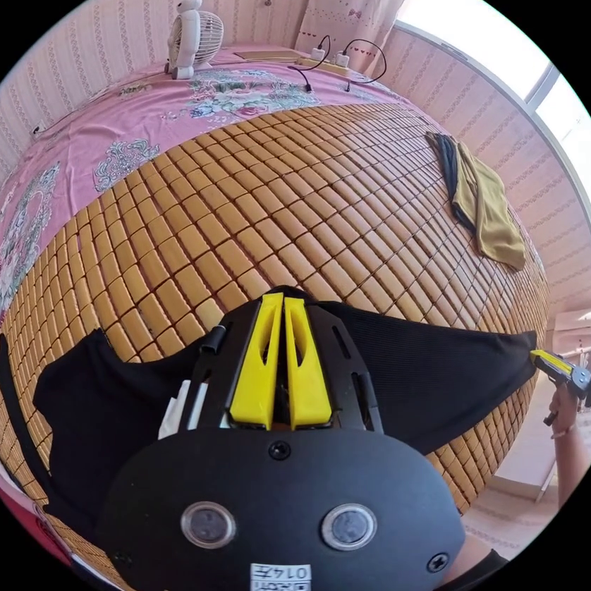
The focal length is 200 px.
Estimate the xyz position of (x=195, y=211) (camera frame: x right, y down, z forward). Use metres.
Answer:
(-0.108, -0.091, 0.188)

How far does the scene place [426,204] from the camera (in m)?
0.256

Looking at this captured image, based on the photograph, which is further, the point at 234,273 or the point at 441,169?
the point at 441,169

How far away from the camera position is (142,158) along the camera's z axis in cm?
20.2

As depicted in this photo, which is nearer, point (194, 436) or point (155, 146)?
point (194, 436)

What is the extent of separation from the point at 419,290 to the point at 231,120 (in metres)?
0.381

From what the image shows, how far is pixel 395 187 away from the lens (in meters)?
0.253

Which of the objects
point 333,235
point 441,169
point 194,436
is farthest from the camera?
point 441,169

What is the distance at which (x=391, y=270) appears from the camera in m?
0.209

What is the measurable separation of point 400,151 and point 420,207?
0.146m

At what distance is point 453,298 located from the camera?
0.711 feet

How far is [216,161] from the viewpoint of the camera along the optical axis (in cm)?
21.3

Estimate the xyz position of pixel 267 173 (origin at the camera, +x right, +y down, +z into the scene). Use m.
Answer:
(-0.034, -0.151, 0.217)

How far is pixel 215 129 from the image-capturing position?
0.233 metres

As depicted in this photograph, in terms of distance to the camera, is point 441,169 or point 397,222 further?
point 441,169

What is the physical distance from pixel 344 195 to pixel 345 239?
6.8 centimetres

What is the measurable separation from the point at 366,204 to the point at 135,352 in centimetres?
30.5

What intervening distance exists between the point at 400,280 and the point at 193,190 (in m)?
0.261

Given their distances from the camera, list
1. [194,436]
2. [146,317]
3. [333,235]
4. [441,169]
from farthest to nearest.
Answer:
[441,169] > [333,235] > [146,317] > [194,436]

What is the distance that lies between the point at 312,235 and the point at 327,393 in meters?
0.167

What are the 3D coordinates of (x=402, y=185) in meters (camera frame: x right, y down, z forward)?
(0.168, -0.172, 0.258)

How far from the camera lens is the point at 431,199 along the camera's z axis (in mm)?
264

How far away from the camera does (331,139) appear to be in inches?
10.24
